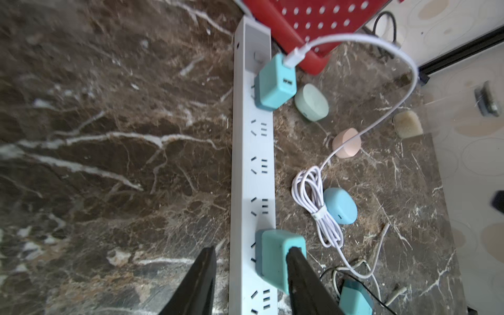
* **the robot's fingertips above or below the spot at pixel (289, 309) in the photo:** above
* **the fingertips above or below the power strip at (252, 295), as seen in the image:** above
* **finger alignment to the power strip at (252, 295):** 0.003 m right and 0.102 m down
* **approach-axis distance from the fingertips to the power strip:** 0.034 m
